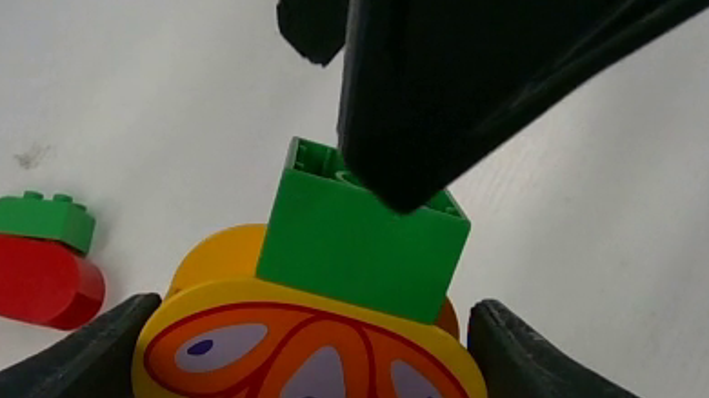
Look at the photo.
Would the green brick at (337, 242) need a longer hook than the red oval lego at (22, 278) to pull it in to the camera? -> no
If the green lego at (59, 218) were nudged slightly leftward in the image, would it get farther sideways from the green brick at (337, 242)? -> yes
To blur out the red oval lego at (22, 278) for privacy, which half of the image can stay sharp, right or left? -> right
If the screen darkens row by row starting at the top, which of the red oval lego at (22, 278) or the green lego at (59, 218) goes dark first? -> the green lego
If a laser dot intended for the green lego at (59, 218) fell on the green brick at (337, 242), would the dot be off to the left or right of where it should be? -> right
